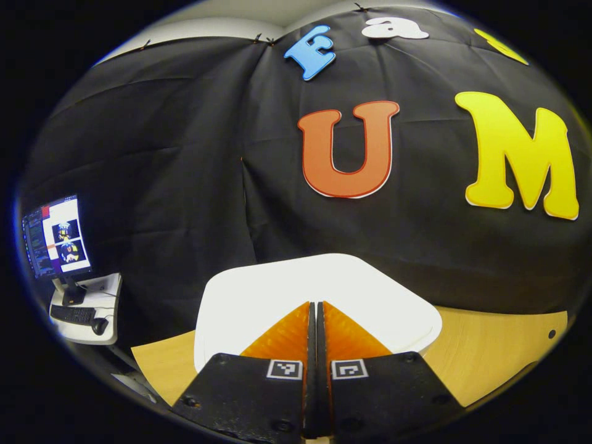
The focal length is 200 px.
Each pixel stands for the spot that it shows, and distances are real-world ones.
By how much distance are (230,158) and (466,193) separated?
0.755 m

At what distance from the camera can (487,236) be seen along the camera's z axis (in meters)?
0.264

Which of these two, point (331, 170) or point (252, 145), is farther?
point (252, 145)

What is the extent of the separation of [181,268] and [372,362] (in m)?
0.833

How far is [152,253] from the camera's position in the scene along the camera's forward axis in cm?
64.3

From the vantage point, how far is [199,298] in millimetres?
746

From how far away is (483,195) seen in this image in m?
0.258

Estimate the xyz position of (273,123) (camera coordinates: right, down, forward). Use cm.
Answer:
(-8.9, -39.1, 61.3)

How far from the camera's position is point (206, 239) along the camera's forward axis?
72.0 cm

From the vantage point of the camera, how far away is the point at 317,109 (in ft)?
1.664

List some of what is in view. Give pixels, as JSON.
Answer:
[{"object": "white bin lid", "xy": [272, 290]}]

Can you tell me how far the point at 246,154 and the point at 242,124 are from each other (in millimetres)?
153

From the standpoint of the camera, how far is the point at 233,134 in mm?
679

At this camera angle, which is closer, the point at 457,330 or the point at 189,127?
the point at 457,330

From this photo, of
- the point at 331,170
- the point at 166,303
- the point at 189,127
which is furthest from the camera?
the point at 166,303

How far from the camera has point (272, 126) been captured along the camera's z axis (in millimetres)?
617

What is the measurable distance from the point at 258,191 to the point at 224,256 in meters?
0.325

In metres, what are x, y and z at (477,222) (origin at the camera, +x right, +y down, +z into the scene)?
(0.371, -0.004, 0.279)
